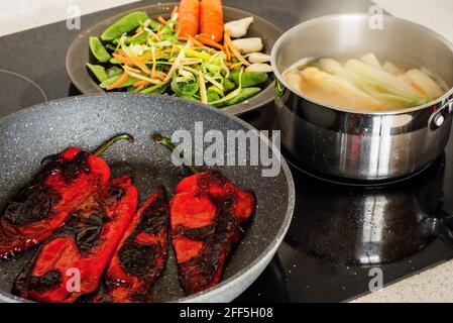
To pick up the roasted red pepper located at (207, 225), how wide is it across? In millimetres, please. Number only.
64

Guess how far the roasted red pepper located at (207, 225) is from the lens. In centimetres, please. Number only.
86.8

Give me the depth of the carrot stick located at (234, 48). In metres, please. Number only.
1.124

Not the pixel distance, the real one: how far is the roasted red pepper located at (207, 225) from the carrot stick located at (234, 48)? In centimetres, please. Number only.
31.2

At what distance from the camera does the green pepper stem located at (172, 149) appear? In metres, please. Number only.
0.956

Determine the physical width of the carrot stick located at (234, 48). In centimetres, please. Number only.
0.5

